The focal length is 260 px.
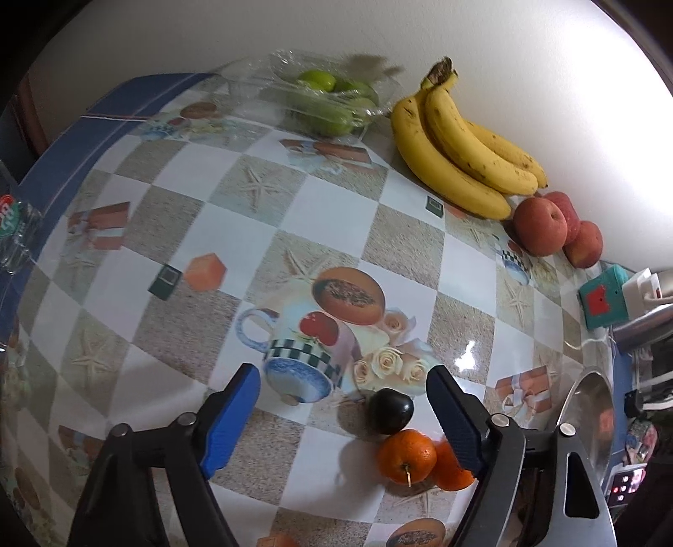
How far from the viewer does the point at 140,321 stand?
0.14 meters

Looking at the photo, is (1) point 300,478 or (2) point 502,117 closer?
(1) point 300,478

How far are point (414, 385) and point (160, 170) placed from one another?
28.5cm

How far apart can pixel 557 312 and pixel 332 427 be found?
11.48 inches

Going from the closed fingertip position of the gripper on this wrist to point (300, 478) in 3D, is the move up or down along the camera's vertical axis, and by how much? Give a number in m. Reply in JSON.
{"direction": "down", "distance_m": 0.080}

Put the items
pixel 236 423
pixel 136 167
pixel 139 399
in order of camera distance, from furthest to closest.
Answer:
pixel 136 167 → pixel 139 399 → pixel 236 423

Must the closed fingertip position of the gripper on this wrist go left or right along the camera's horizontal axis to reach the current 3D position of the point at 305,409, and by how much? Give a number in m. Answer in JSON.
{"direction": "left", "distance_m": 0.022}

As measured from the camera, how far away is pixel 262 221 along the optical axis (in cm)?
18.5

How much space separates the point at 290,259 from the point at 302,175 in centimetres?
8.4

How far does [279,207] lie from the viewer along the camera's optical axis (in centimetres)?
19.2

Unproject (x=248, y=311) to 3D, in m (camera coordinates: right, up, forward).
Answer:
(-0.061, -0.010, 0.162)

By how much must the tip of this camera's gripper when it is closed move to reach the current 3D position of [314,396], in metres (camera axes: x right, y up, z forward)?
(-0.016, -0.029, 0.023)

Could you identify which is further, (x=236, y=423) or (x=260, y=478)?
(x=260, y=478)

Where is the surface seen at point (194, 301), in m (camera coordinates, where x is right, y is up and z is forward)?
(-0.099, -0.003, 0.155)

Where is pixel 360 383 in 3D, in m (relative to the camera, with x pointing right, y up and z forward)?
(0.013, -0.057, 0.163)

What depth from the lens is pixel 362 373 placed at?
0.17 m

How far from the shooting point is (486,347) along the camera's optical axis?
192mm

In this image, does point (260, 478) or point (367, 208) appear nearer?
point (260, 478)

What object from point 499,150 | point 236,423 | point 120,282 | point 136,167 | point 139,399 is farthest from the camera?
point 499,150

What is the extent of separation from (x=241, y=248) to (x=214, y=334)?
0.211 ft

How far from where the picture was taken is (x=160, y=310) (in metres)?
0.15

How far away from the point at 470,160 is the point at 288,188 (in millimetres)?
175

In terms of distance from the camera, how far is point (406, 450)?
0.415ft

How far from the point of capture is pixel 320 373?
0.16 meters

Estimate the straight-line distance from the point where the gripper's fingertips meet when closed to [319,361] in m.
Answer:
0.03

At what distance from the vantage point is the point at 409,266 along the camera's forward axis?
19.9cm

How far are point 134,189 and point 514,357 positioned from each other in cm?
38.5
